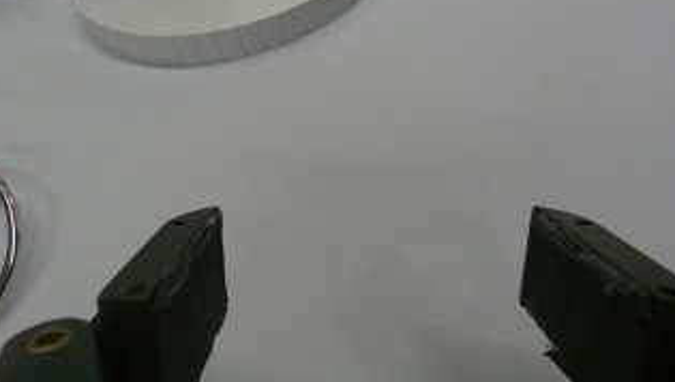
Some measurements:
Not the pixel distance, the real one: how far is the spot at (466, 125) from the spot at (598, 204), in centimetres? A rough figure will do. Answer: As the crow flies, the spot at (466, 125) to the spot at (598, 204) is 5 centimetres.
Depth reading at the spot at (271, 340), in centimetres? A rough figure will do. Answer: The spot at (271, 340) lies at roughly 13 centimetres from the camera.
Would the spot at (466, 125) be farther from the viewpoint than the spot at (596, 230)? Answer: Yes
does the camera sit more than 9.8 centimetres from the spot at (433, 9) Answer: Yes
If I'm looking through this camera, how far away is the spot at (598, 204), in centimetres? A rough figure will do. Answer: The distance between the lens and the spot at (598, 204) is 15 centimetres.
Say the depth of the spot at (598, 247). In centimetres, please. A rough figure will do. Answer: The distance from the camera to the spot at (598, 247) is 8 centimetres.
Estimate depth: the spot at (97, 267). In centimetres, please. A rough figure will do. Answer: The distance between the lens and the spot at (97, 267) is 15 centimetres.
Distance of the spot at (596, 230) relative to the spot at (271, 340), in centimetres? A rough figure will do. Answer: The Euclidean distance from the spot at (271, 340) to the spot at (596, 230) measures 9 centimetres.
